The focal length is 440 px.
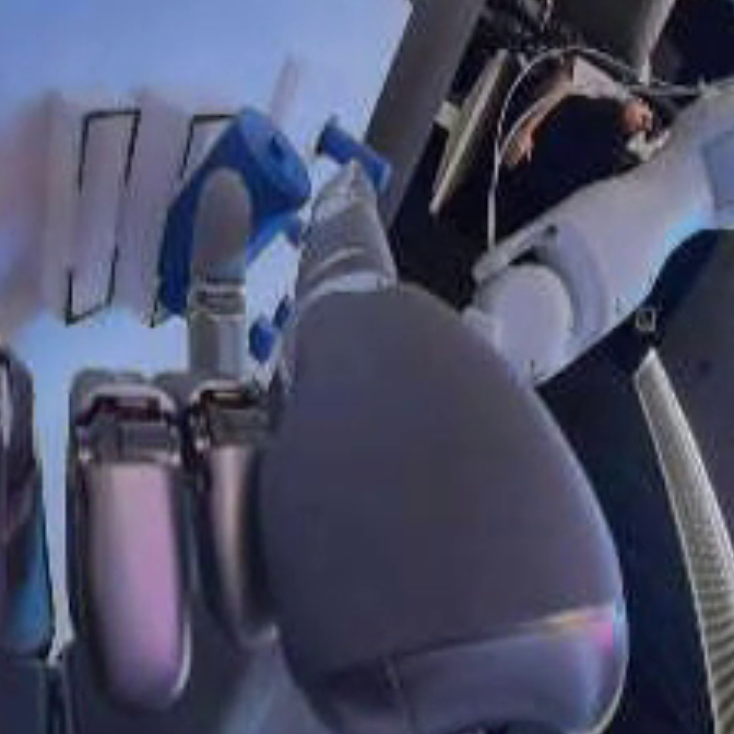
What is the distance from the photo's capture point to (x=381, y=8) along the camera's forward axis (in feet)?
0.746

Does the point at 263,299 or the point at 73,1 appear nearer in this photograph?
the point at 73,1

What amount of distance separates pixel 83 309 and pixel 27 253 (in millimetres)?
25

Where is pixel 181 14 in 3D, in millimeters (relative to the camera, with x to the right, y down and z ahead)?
(-52, -83, 105)

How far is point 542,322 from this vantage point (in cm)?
37.9

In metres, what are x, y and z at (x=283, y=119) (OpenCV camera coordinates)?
(-0.037, -0.092, 0.189)

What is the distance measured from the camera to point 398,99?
0.368m

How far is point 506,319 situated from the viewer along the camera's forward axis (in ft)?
1.253

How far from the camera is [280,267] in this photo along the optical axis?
28.7 centimetres

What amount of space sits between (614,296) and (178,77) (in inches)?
16.02

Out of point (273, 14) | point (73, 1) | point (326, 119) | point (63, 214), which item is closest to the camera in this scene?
point (73, 1)

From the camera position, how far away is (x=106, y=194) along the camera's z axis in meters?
0.102

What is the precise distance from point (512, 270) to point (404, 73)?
0.547ft

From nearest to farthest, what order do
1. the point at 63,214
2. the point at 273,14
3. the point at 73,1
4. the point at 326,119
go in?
the point at 73,1 → the point at 63,214 → the point at 273,14 → the point at 326,119

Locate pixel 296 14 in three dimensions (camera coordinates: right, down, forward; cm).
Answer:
(-2.5, -11.5, 15.6)

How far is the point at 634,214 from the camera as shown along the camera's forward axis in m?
0.407

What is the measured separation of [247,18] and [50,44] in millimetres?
77

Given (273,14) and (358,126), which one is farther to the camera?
(358,126)

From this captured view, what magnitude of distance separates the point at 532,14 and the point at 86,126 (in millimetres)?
720

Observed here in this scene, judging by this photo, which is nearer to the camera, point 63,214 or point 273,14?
point 63,214

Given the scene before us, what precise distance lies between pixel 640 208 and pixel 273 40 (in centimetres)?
41.9

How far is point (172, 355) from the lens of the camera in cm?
20.8

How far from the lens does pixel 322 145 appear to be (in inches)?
9.03
